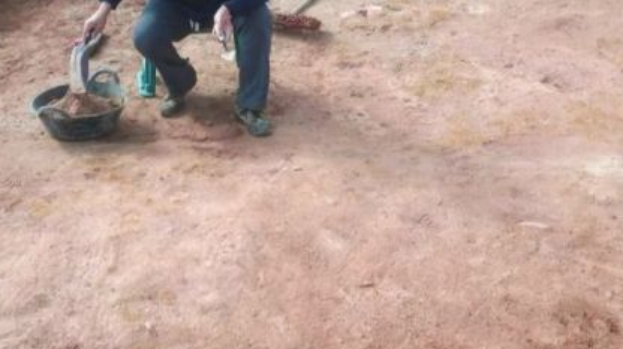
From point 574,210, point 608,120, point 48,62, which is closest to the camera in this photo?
point 574,210

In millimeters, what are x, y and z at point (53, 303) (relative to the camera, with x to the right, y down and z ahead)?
(-982, 489, 2923)

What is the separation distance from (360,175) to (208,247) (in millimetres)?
886

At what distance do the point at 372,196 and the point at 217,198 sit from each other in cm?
71

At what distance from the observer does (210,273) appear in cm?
310

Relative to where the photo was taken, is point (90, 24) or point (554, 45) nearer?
point (90, 24)

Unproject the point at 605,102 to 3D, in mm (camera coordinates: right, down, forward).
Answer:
(1598, -395, 4289)

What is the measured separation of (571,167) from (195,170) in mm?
1812

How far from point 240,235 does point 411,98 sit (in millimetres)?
1625

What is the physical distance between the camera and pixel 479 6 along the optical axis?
555cm

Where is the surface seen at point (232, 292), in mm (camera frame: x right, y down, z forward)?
(-305, 454, 3001)

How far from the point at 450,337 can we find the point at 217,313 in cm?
84

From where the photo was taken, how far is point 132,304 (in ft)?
9.62

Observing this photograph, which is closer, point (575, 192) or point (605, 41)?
point (575, 192)

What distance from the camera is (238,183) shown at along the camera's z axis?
12.1 ft

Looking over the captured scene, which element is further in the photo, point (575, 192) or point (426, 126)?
point (426, 126)

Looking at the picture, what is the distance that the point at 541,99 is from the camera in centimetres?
436

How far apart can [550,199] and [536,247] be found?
0.38 m

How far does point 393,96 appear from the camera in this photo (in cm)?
451

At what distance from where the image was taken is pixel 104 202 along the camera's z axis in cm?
355

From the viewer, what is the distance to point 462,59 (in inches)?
191

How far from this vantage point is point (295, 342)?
2782mm

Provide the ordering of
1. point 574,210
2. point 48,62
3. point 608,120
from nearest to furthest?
point 574,210
point 608,120
point 48,62
